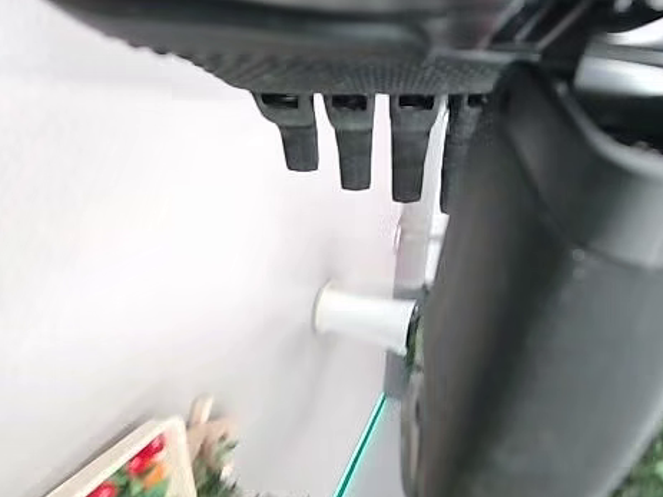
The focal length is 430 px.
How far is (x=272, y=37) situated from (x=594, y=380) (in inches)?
2.69

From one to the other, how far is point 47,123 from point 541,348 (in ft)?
3.001

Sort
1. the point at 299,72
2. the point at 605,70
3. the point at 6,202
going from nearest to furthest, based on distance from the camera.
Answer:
the point at 605,70, the point at 299,72, the point at 6,202

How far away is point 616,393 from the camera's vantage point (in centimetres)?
6.2

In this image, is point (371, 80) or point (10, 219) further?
point (10, 219)

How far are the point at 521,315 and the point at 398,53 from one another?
43 millimetres

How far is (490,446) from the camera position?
0.076 m

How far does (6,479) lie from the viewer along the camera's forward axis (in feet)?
2.741

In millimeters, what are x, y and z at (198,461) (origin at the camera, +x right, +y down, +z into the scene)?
(-352, 573, 1255)

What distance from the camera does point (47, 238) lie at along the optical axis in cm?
83.0

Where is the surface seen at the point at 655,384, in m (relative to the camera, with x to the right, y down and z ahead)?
(0.048, 0.020, 0.061)

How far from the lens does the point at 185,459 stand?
112.8 cm

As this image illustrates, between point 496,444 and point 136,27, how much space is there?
86 mm

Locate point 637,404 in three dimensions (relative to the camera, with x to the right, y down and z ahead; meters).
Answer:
(0.047, 0.024, 0.063)

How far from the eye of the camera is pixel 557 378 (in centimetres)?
6.4

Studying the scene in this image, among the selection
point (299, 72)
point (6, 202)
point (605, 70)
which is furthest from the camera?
point (6, 202)

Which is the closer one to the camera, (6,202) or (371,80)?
(371,80)

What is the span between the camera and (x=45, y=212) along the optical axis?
0.815m

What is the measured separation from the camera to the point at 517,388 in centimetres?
6.8

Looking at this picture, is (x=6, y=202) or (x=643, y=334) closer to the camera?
(x=643, y=334)

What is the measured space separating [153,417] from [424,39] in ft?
4.172

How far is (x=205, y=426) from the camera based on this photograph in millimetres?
1299
